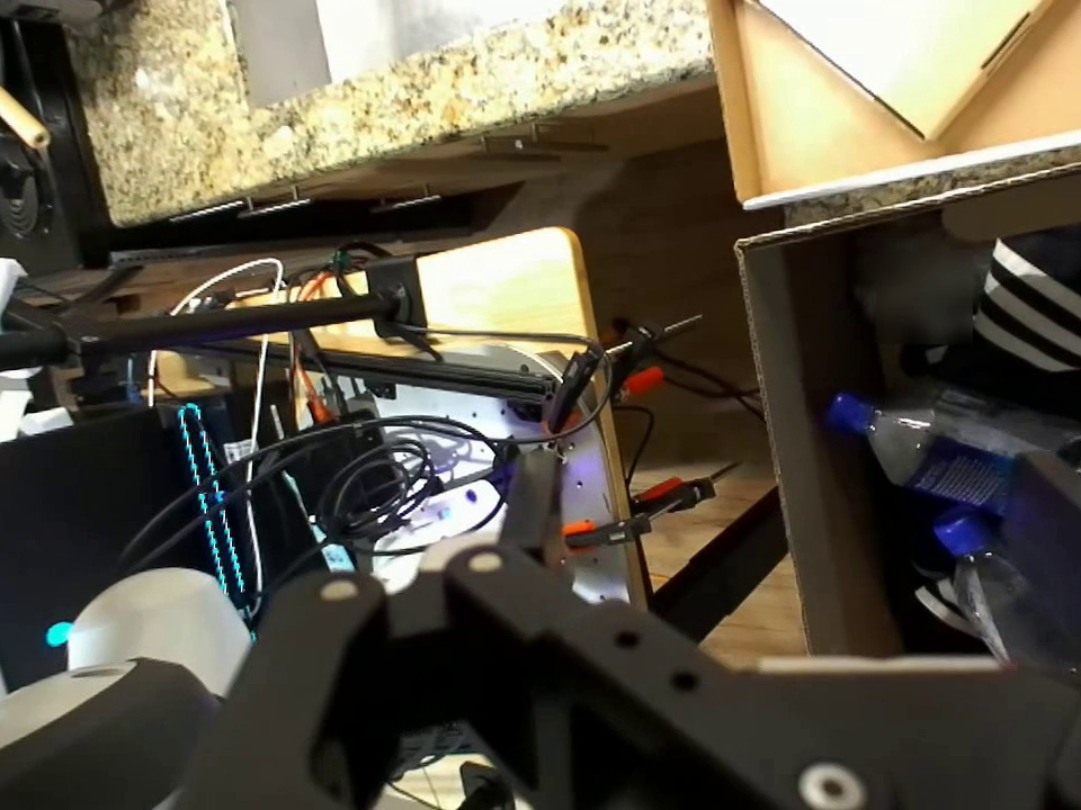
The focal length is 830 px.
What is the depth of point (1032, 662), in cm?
54.6
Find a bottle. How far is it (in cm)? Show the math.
Location: (947, 437)
Edge pixels: (956, 500), (985, 397)
Size in the image = sqrt((985 - 956)^2 + (500 - 397)^2) = 107 px
Actual size: about 7.0 cm
Depth = focal length * actual size / size in the image = 830 * 7.0 / 107 = 54.3 cm
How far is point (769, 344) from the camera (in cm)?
50.9
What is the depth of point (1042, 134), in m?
0.605
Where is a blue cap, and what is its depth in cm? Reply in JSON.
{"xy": [851, 412], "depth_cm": 52.9}
